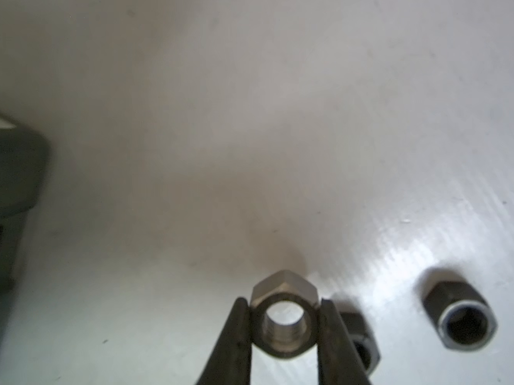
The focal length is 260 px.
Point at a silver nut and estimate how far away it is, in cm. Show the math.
Location: (280, 340)
Edges: (251, 314), (316, 314)
Size in pixels = 316 - 251 = 65 px
Physical size ≈ 2.2 cm
Distance from the camera = focal length · physical size / size in pixels = 260 · 2.2 / 65 = 8.8 cm
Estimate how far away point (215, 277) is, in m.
0.11
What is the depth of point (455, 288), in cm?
9.7
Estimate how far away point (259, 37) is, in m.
0.09
